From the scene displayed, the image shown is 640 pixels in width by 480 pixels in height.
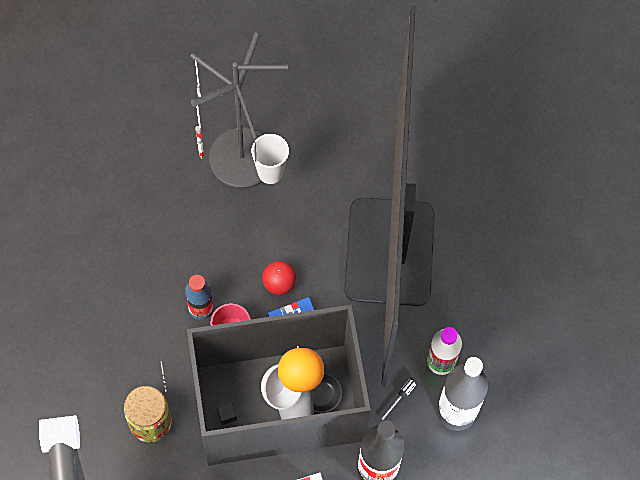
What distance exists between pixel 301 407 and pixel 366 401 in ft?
0.555

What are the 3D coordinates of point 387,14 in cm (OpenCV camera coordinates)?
(14.3, -47.7, 328.4)

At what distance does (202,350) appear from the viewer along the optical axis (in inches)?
113.83

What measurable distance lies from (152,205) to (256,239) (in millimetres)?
222

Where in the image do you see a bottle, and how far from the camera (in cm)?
[462, 395], 276.6 cm

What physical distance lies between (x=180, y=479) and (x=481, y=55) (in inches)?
42.67

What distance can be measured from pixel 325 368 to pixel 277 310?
0.478 ft

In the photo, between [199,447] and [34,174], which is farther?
[34,174]

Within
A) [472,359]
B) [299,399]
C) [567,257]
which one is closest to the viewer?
[472,359]

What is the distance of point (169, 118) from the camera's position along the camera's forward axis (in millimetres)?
3186

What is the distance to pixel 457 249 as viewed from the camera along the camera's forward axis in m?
3.090

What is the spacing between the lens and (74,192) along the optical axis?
3.121m

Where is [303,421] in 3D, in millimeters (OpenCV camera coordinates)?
(-29, 320, 2734)

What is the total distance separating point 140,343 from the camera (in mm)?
3007

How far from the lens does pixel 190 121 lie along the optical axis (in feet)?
10.446

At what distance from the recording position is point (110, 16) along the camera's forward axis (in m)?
3.271

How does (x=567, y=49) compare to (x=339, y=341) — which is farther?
(x=567, y=49)

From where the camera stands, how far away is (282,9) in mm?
3284
